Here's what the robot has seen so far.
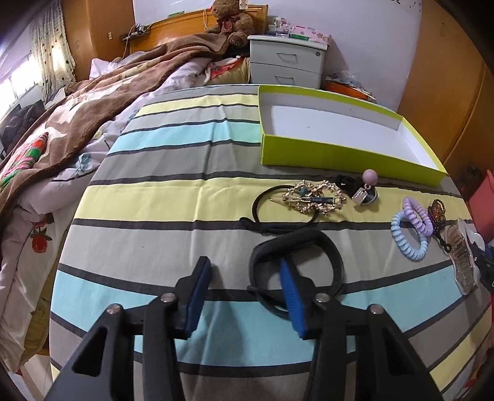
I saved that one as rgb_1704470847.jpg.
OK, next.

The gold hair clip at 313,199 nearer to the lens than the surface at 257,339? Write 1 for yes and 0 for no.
0
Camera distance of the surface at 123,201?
Approx. 0.155 m.
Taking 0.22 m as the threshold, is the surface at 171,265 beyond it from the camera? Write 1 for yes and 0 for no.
0
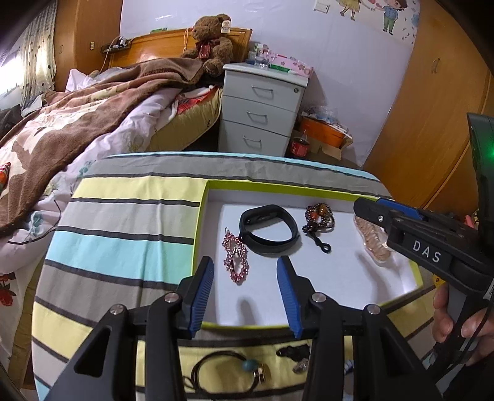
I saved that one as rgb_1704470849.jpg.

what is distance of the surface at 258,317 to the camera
Approx. 0.148 m.
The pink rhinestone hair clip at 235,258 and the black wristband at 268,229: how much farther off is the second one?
Approx. 0.030 m.
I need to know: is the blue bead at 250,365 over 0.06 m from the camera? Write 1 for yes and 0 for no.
1
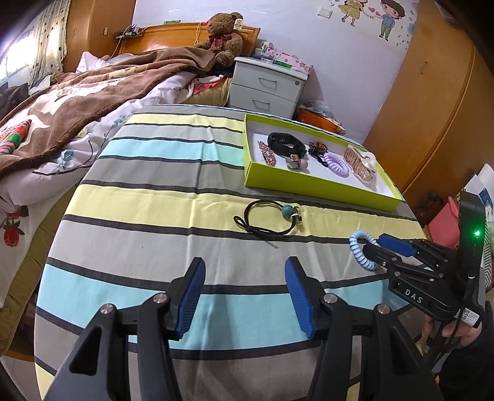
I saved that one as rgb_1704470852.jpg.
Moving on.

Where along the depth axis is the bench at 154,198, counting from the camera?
Approx. 0.178 m.
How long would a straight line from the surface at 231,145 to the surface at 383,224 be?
Approx. 0.265 m.
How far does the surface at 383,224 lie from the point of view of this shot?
Approx. 0.238 m.
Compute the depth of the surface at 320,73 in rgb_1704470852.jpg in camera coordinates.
Approx. 1.023 m.
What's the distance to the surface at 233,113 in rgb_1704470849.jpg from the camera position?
Approx. 0.876 m.
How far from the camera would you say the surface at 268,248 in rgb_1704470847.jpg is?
Approx. 0.117 m.
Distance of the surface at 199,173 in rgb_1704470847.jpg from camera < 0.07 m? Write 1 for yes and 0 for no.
0
